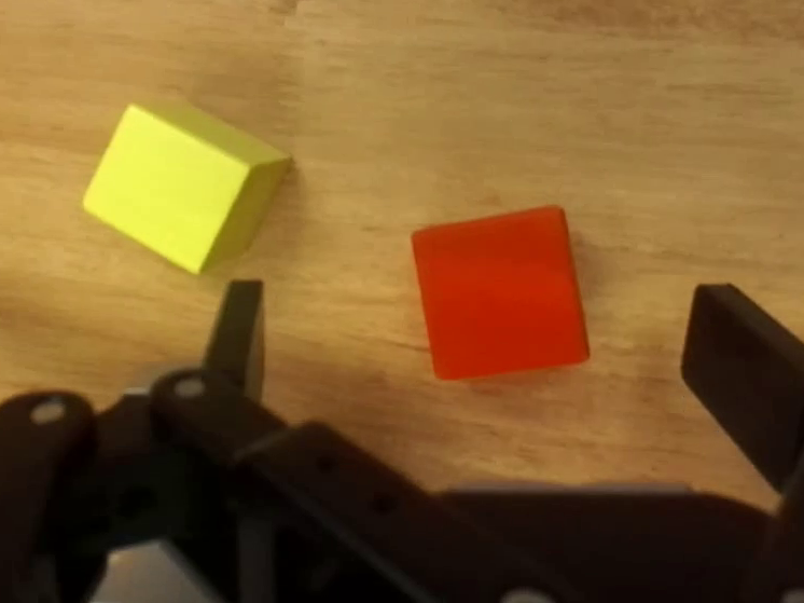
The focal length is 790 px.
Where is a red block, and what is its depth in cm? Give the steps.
Position in the image: (497, 270)
Edge pixels: (424, 308), (577, 282)
Span in the image = √((577 − 424)² + (308 − 282)²) = 155 px
Physical span ≈ 3.2 cm
Distance from the camera = focal length × physical span / span in the image = 790 × 3.2 / 155 = 16.3 cm
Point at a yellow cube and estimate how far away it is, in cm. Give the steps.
Position in the image: (185, 180)
Edge pixels: (109, 146), (259, 223)
Span in the image = √((259 − 109)² + (223 − 146)²) = 169 px
Physical span ≈ 4.0 cm
Distance from the camera = focal length × physical span / span in the image = 790 × 4.0 / 169 = 18.7 cm
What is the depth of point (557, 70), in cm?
19.1
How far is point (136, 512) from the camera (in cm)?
11.4
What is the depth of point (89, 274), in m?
0.218
